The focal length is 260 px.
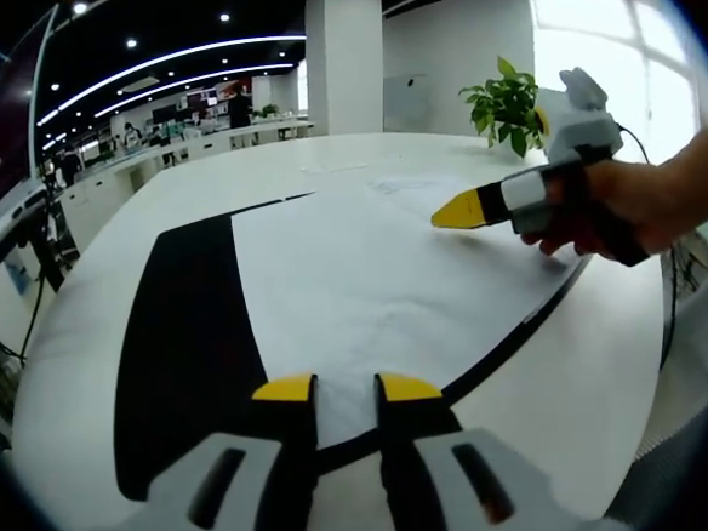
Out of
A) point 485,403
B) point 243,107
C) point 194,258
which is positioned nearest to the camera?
point 485,403

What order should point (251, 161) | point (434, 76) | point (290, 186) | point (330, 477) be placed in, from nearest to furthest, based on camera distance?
point (330, 477)
point (290, 186)
point (251, 161)
point (434, 76)

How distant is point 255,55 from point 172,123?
8.719 ft

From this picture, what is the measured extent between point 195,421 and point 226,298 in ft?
0.32

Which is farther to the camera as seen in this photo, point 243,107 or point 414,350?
point 243,107

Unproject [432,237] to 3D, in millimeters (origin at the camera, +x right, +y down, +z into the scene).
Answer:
(73, -26, 230)

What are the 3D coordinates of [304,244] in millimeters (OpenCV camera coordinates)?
(-45, -20, 232)

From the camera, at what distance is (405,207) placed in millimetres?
282

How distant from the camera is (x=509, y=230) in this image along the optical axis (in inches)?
9.30

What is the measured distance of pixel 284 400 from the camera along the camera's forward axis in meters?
0.08

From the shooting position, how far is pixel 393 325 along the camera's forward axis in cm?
15.1

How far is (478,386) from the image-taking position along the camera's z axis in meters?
0.12

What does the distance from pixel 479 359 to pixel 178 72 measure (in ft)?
23.48

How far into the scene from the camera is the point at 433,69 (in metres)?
2.42

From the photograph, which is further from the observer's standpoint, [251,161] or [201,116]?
[201,116]

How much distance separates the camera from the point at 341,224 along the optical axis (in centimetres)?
25.8

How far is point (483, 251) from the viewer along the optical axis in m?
0.21

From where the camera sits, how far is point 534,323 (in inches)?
5.86

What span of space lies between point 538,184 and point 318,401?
0.619 feet

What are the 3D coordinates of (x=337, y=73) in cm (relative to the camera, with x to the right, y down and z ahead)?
(-16.2, -207.2, 218.2)

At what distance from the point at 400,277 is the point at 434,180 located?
261mm

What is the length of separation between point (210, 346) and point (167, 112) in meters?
6.02

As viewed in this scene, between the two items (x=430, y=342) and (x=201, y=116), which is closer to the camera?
(x=430, y=342)
